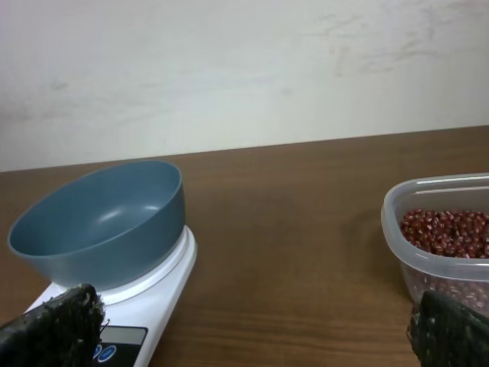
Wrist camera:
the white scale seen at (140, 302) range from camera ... 310 mm
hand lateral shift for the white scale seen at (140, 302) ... left: 115 mm
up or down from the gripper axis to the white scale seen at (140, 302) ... down
